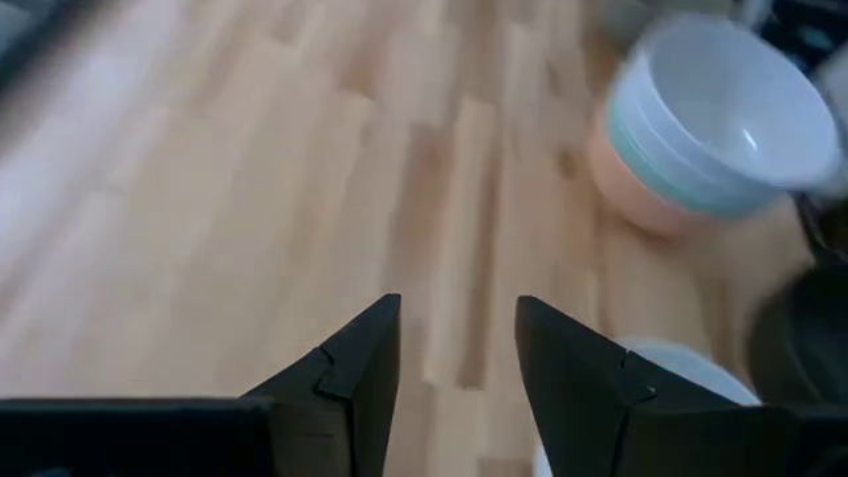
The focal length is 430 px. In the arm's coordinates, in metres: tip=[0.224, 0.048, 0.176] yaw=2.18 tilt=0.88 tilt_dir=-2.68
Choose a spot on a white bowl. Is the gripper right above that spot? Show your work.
White bowl: at (734, 107)
Going straight down, the gripper lands at: (394, 418)
Offset right in the image ≈ 0.272 m
Offset up in the image ≈ 0.238 m
Image right, in the arm's axes = (cos(yaw), sin(yaw)) = (cos(2.18), sin(2.18)) = (-0.572, 0.820)
Image up, in the arm's axes = (-sin(yaw), cos(yaw)) = (-0.820, -0.572)
Move = offset right × image right + offset up × image up = 0.272 × (-0.572, 0.820) + 0.238 × (-0.820, -0.572) = (-0.351, 0.087) m
Target = tip + move = (0.224, 0.048) + (-0.351, 0.087) = (-0.127, 0.135) m
Length of the move = √((-0.351)² + 0.087²) = 0.362 m
Lined up (within 0.02 m)? 0.362 ≥ 0.02, so no
